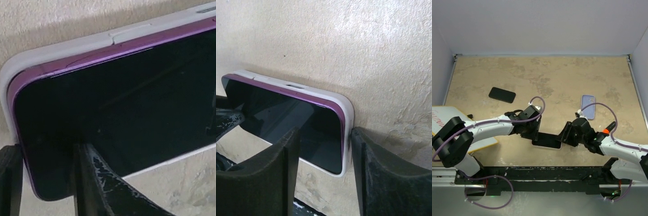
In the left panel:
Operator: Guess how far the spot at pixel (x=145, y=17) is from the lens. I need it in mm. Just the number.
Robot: 152
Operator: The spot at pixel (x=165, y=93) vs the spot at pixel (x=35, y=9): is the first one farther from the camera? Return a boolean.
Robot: true
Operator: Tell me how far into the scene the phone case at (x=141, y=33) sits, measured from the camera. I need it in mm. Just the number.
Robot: 143
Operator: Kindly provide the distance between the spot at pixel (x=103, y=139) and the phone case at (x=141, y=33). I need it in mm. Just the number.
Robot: 48
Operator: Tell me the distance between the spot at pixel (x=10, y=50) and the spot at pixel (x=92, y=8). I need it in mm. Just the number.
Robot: 38
